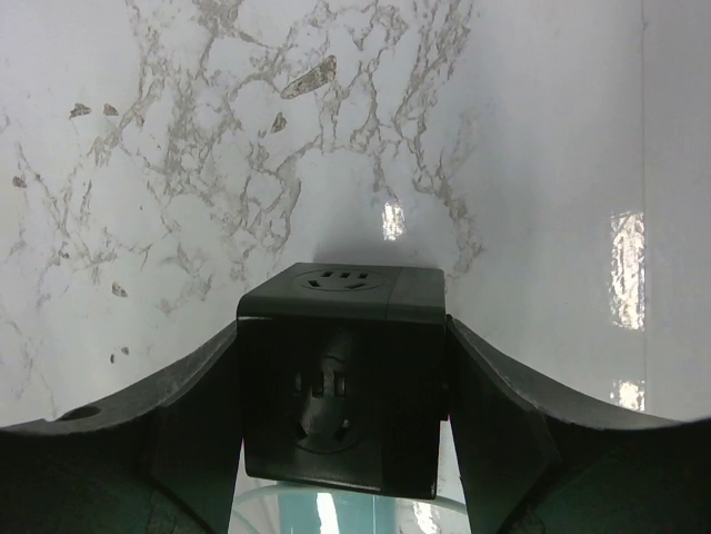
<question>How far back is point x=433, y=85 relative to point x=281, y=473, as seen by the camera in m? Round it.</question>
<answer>About 0.03 m</answer>
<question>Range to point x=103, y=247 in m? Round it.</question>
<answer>About 0.23 m</answer>
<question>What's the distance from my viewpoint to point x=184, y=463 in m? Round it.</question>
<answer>About 0.09 m</answer>
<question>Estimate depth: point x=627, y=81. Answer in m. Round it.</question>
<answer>About 0.14 m</answer>
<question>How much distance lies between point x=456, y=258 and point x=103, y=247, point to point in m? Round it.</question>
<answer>About 0.18 m</answer>
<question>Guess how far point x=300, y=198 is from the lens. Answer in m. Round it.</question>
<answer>About 0.18 m</answer>
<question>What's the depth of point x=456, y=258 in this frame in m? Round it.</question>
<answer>About 0.17 m</answer>
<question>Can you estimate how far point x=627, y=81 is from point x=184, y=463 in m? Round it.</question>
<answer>About 0.16 m</answer>
